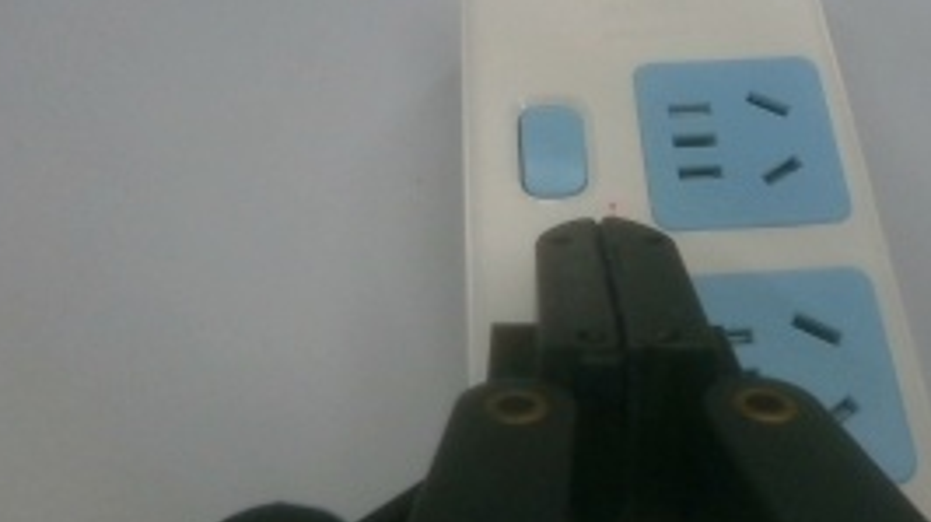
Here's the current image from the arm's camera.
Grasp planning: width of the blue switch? 0.012 metres.
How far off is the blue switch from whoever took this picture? 0.135 metres.
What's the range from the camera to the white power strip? 0.148 metres.
